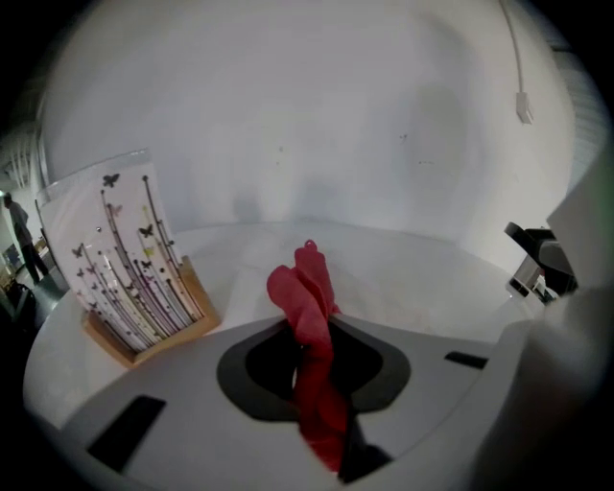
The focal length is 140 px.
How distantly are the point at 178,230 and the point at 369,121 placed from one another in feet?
1.760

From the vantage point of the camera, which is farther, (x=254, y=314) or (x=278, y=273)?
(x=254, y=314)

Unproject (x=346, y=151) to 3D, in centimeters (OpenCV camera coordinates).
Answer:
(7.4, -18.2, 24.7)

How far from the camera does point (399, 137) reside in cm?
22.4

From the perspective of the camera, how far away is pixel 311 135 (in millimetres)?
232

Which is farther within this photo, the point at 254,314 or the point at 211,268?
the point at 211,268

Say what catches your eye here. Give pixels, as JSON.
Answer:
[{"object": "card stand", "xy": [125, 264]}, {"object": "red cloth", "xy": [312, 355]}]

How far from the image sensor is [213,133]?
0.217m

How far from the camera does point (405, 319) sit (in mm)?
151

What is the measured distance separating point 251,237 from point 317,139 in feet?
0.727

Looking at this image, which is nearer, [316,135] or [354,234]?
[316,135]

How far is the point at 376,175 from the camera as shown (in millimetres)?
268

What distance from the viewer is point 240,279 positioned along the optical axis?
17.8cm

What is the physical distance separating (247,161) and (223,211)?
130 mm

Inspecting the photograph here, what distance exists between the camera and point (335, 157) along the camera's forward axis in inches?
9.99

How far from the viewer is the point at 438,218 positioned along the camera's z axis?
0.311 metres

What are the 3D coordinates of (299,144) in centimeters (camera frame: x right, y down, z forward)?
(-1.7, -19.2, 24.1)

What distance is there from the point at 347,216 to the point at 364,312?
8.57 inches
